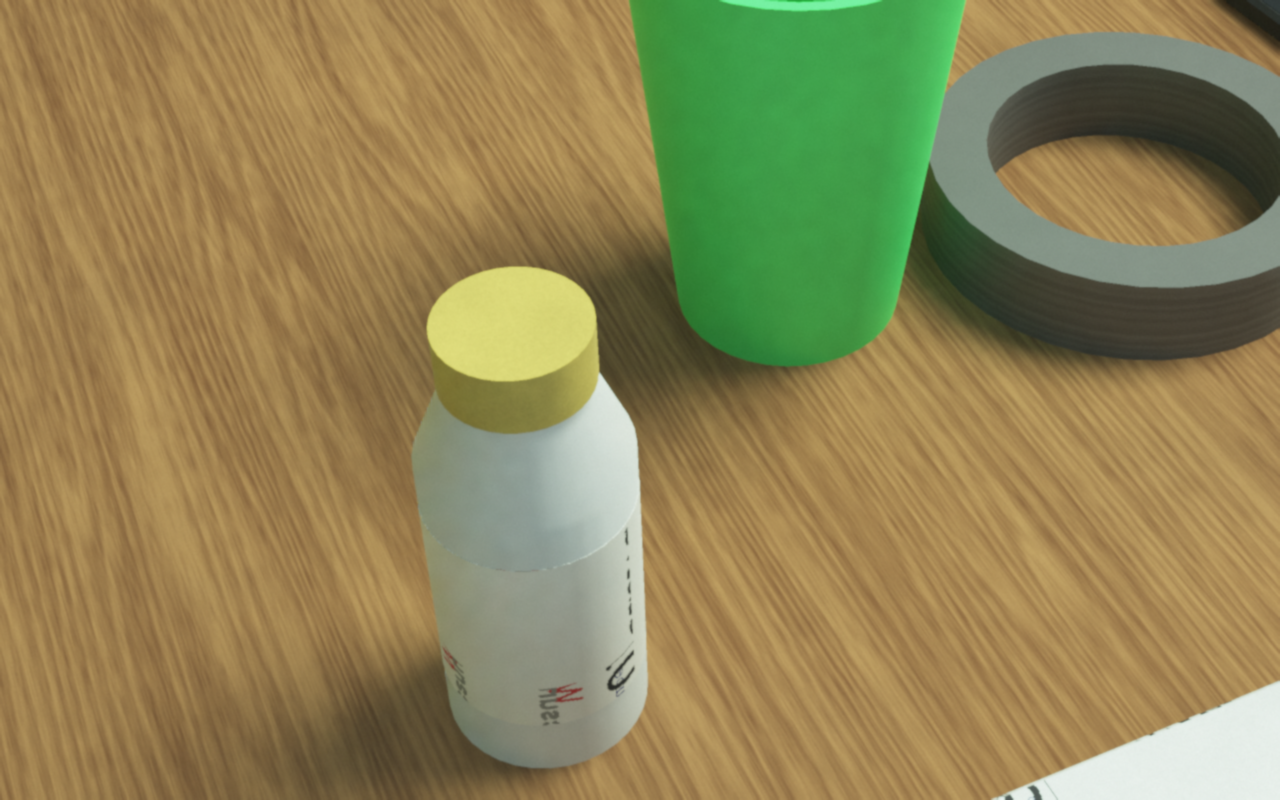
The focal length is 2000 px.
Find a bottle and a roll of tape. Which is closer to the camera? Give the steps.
Bottle: at (531, 522), depth: about 36.2 cm
Roll of tape: at (1087, 273), depth: about 48.3 cm
Comparison: 36.2 < 48.3
Closer to the camera: bottle
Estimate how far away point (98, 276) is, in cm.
53.0
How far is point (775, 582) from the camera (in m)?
0.448
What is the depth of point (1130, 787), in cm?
32.7
